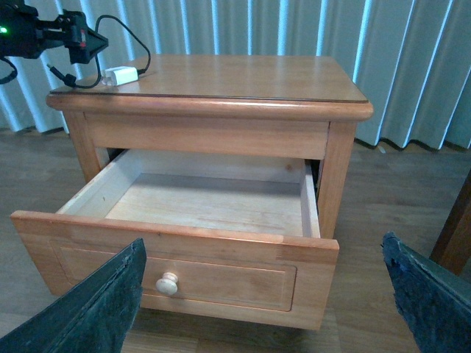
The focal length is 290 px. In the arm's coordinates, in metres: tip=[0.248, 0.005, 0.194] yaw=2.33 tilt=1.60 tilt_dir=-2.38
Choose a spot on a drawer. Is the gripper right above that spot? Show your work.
Drawer: at (221, 276)
Where the gripper would land: below the picture
Gap right in the picture ≈ -0.031 m
Gap up in the picture ≈ 0.162 m
Picture right, in the arm's axes = (cos(yaw), sin(yaw)) = (cos(2.33), sin(2.33)) = (-0.688, 0.725)
Picture up, in the arm's axes = (-sin(yaw), cos(yaw)) = (-0.725, -0.688)
Move = gap right · picture right + gap up · picture up = -0.031 · (-0.688, 0.725) + 0.162 · (-0.725, -0.688) = (-0.096, -0.134) m
Target = tip + move = (0.248, 0.005) + (-0.096, -0.134) = (0.152, -0.129) m
Length of the move = √((-0.096)² + (-0.134)²) = 0.165 m
Lined up (within 0.02 m)? 0.165 ≥ 0.02, so no
